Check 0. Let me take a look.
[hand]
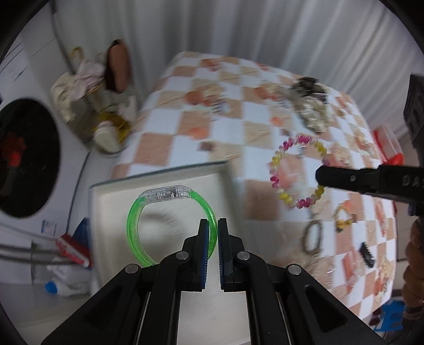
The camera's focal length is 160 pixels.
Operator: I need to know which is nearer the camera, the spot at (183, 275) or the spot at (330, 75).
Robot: Between the spot at (183, 275) and the spot at (330, 75), the one that comes first in depth is the spot at (183, 275).
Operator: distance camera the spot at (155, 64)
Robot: In this image, the depth of the spot at (155, 64) is roughly 616 mm.
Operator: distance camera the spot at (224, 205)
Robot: Measured from the camera, the spot at (224, 205) is 231 mm away.
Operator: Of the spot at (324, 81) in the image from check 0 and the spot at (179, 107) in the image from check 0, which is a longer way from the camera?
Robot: Of the spot at (324, 81) in the image from check 0 and the spot at (179, 107) in the image from check 0, the more distant from the viewpoint is the spot at (324, 81) in the image from check 0.
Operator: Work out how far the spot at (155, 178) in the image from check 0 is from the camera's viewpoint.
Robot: The scene depth at the spot at (155, 178) in the image from check 0 is 234 mm.
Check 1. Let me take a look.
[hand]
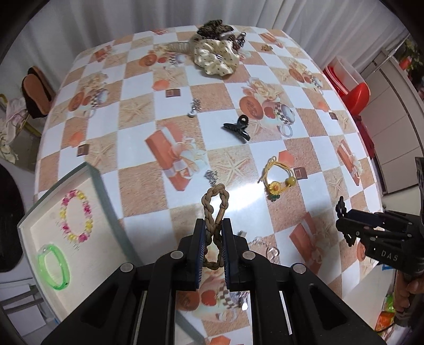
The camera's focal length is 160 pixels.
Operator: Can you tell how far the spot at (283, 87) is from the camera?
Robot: The camera is separated from the spot at (283, 87) by 281 mm.
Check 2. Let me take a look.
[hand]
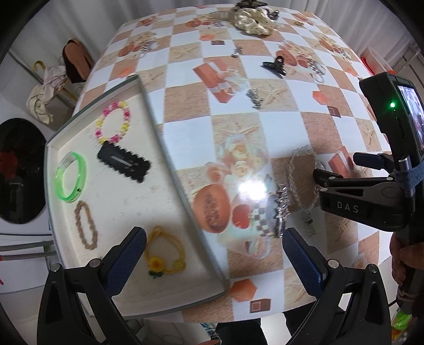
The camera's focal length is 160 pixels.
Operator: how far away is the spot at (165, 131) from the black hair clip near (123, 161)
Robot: Measured in 3D, the distance from the black hair clip near (123, 161) to the spot at (165, 131) is 65 mm.
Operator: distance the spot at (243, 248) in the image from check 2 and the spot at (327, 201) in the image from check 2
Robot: A straight line from the spot at (243, 248) in the image from check 2 to the spot at (327, 201) in the image from check 2 would be 100 mm long.
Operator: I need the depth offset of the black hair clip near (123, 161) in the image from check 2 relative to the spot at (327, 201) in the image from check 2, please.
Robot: The range offset of the black hair clip near (123, 161) in the image from check 2 beyond the spot at (327, 201) in the image from check 2 is 66 mm.
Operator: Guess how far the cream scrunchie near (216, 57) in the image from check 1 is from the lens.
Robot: The camera is separated from the cream scrunchie near (216, 57) in the image from check 1 by 234 mm.
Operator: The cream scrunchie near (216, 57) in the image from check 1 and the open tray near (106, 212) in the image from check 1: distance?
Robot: The straight-line distance between the cream scrunchie near (216, 57) in the image from check 1 and the open tray near (106, 212) in the image from check 1 is 302 mm.
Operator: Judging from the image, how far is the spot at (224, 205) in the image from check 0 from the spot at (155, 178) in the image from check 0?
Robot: The direct distance between the spot at (224, 205) in the image from check 0 and the spot at (155, 178) in the image from check 0 works out to 110 mm.
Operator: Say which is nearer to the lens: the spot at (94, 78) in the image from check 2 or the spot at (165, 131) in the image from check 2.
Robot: Depth-wise, of the spot at (94, 78) in the image from check 2 and the spot at (165, 131) in the image from check 2, the nearer is the spot at (165, 131) in the image from check 2.
